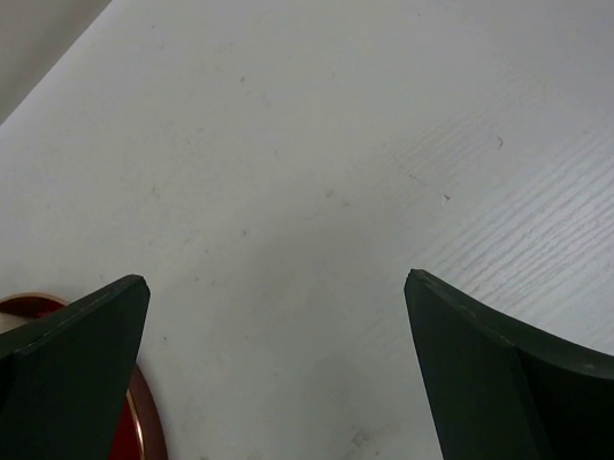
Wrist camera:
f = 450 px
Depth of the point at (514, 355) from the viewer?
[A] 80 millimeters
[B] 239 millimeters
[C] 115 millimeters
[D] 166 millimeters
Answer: A
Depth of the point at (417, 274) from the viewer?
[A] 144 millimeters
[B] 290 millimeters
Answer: A
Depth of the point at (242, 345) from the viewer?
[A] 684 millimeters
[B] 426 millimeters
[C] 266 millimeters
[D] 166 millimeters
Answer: C
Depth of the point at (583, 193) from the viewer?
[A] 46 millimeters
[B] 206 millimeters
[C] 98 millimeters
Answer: B
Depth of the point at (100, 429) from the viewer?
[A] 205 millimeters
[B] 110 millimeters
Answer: B
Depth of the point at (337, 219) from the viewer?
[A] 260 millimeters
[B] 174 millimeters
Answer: A
